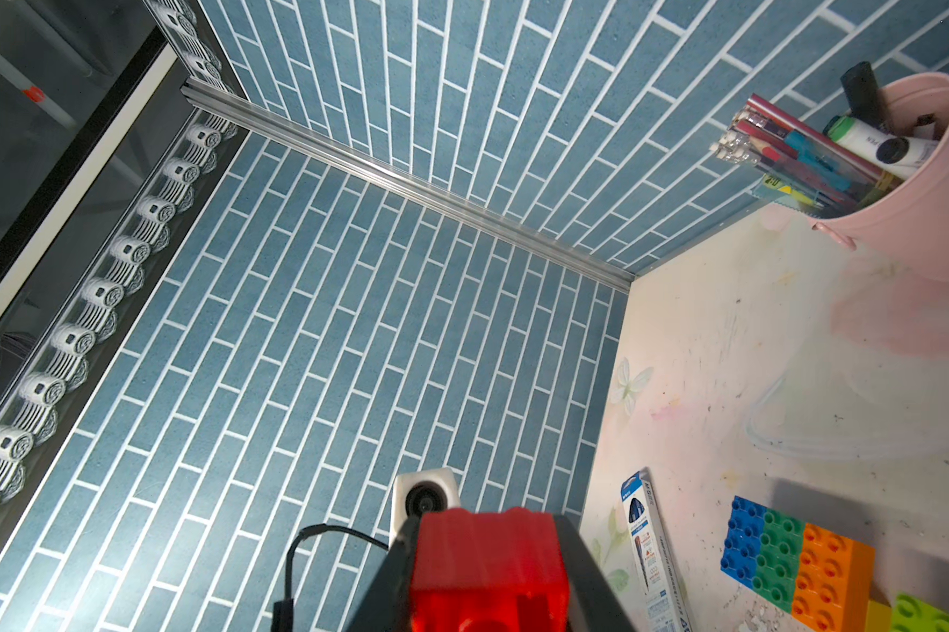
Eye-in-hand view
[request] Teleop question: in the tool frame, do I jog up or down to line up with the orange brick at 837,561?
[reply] down
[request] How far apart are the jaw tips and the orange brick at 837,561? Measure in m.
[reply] 0.308 m
